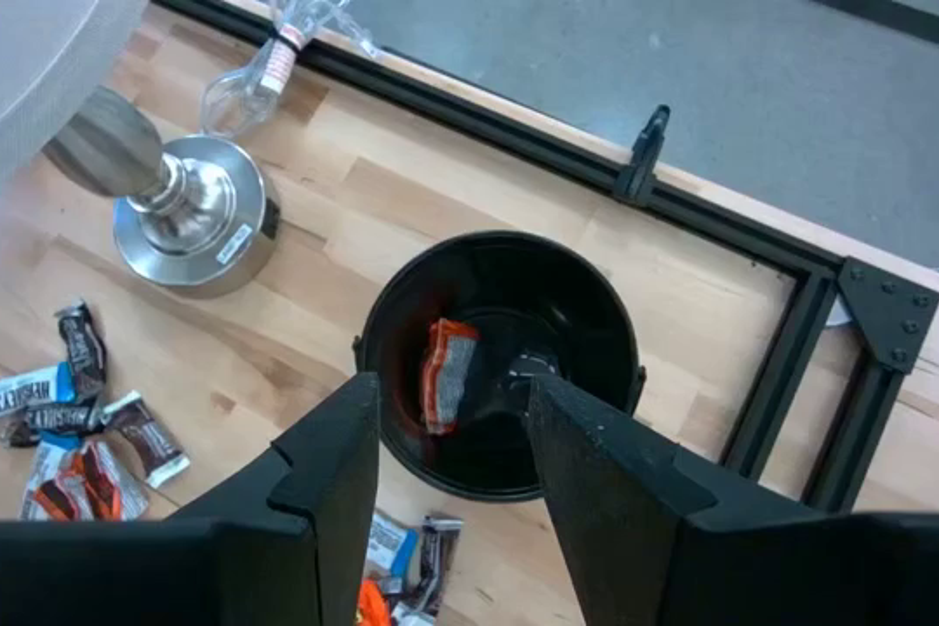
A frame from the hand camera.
The left/right gap between the gripper fingers and the black basket near column 498, row 367 measures 4.7 cm right.
The image puts the orange-wrapped candy near column 446, row 372 at a depth of 40.2 cm.
Only counting the approach direction, the black basket near column 498, row 367 is forward of the fingertip plane by 27.8 cm.
